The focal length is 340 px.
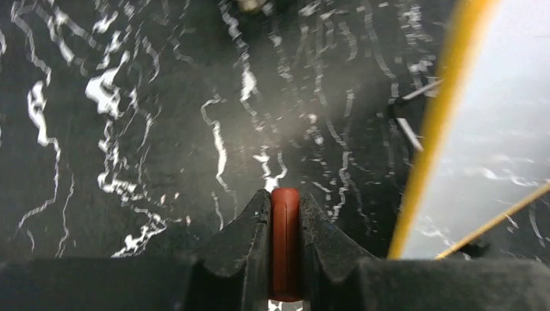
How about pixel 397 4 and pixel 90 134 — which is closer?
pixel 90 134

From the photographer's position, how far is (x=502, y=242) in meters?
0.337

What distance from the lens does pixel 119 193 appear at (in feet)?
0.950

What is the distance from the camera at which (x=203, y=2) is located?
319 millimetres

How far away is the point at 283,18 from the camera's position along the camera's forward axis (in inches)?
12.95

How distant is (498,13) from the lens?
0.093 m

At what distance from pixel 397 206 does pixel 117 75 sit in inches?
11.25

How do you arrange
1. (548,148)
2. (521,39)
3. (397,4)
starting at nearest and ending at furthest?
(521,39) < (548,148) < (397,4)

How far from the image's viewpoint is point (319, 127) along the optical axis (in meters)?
0.322

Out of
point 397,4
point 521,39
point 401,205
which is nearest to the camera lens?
point 521,39

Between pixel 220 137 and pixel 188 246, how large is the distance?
0.100 metres

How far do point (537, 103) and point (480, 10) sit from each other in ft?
0.323

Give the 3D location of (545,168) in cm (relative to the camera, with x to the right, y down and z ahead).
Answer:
(22.1, 1.0, 26.1)

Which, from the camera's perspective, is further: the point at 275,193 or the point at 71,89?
the point at 71,89

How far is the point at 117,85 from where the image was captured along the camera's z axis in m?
0.299

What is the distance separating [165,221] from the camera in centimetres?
29.2

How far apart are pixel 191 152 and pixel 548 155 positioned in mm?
283

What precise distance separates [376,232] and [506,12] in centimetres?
25.5

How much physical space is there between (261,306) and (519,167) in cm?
21.9

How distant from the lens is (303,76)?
1.067ft

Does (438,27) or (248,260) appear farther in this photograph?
(438,27)

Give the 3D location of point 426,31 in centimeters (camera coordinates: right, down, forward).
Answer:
(16.2, -13.3, 35.1)

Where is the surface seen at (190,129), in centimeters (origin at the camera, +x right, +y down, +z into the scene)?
(-7.5, -2.3, 30.4)
